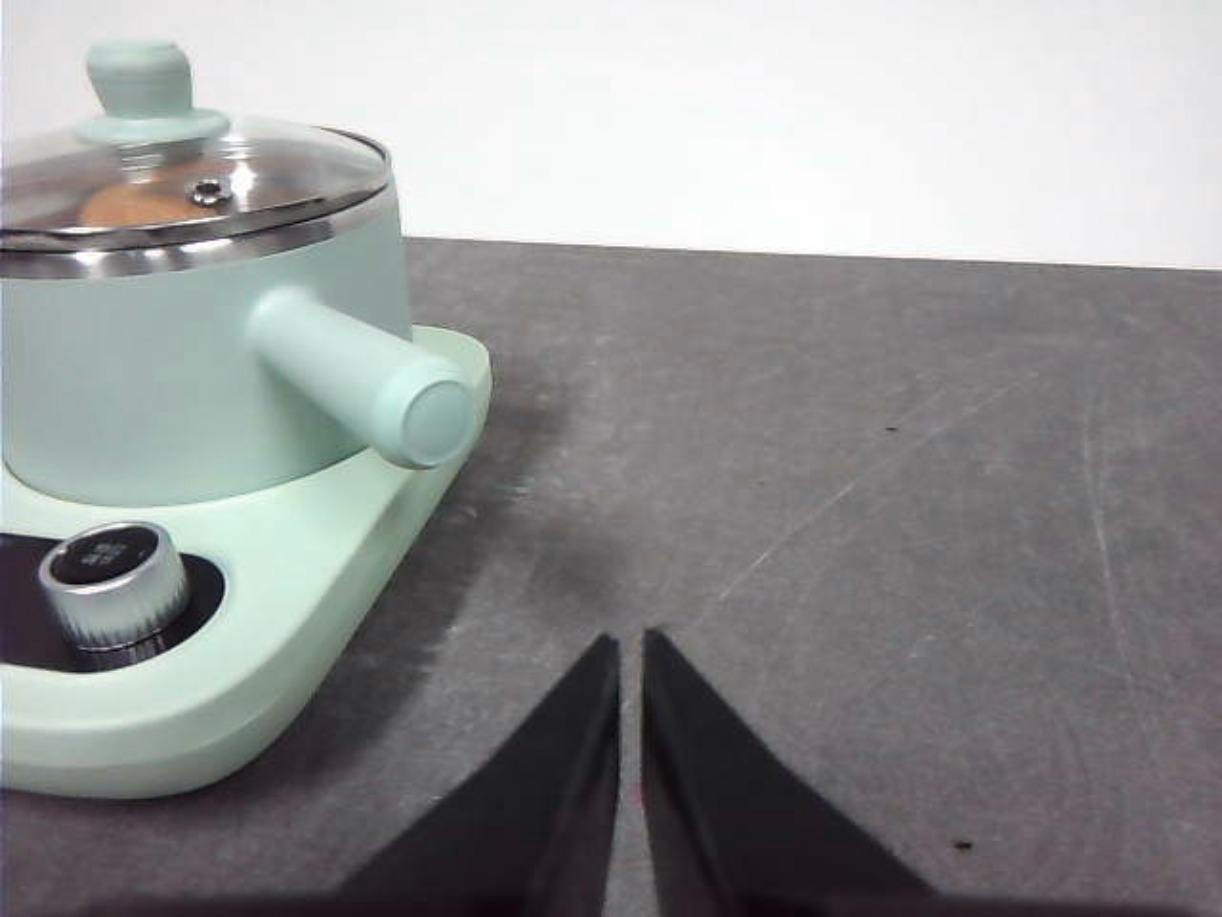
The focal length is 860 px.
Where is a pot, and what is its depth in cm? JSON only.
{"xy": [210, 344], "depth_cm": 26.6}
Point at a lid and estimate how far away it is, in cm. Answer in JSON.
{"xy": [159, 170], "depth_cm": 27.0}
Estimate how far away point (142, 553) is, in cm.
23.6
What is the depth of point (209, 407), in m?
0.275
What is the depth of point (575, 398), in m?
0.482
